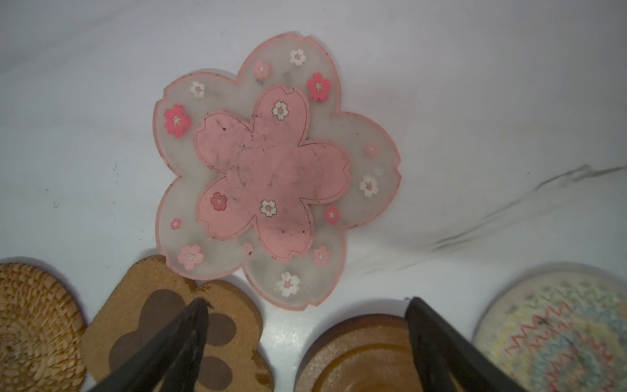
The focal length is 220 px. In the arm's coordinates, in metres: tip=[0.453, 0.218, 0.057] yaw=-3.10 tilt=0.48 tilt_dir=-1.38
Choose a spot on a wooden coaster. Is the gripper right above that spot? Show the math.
Wooden coaster: pixel (153, 293)
Going straight down, the gripper lands at: (308, 272)
Offset right in the picture ≈ -0.098 m
Offset up in the picture ≈ -0.012 m
Picture right, in the arm's axes = (cos(yaw), sin(yaw)) = (cos(-3.10), sin(-3.10)) = (-0.999, -0.042)
Picture up, in the arm's axes = (-sin(yaw), cos(yaw)) = (0.042, -0.999)
Move = offset right * picture right + offset up * picture up = -0.098 * (-0.999, -0.042) + (-0.012) * (0.042, -0.999) = (0.097, 0.016) m
New position = tip + move = (0.453, 0.218) + (0.097, 0.016) = (0.550, 0.234) m
Distance to move = sqrt(0.097^2 + 0.016^2) = 0.098 m
Lined up (within 0.02 m)? 0.098 >= 0.02, so no
